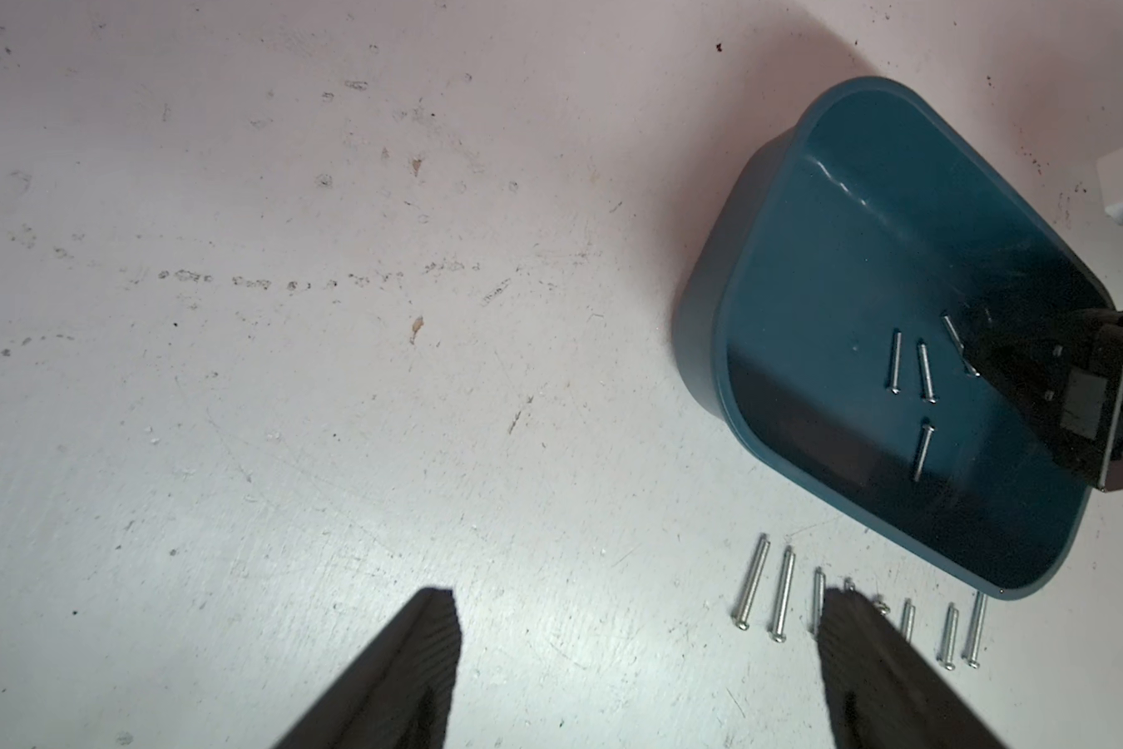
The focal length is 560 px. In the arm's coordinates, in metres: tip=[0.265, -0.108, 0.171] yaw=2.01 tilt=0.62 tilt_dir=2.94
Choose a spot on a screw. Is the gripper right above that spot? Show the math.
Screw: pixel (757, 566)
Going straight down, the gripper lands at: (488, 435)
Offset right in the image ≈ 0.136 m
Offset up in the image ≈ -0.074 m
Image right, in the arm's axes = (cos(yaw), sin(yaw)) = (cos(2.01), sin(2.01)) = (-0.425, 0.905)
Image up, in the arm's axes = (-sin(yaw), cos(yaw)) = (-0.905, -0.425)
Move = offset right × image right + offset up × image up = 0.136 × (-0.425, 0.905) + (-0.074) × (-0.905, -0.425) = (0.009, 0.155) m
Target = tip + move = (0.265, -0.108) + (0.009, 0.155) = (0.274, 0.047) m
Distance to move = √(0.009² + 0.155²) = 0.155 m
Lined up (within 0.02 m)? 0.155 ≥ 0.02, so no
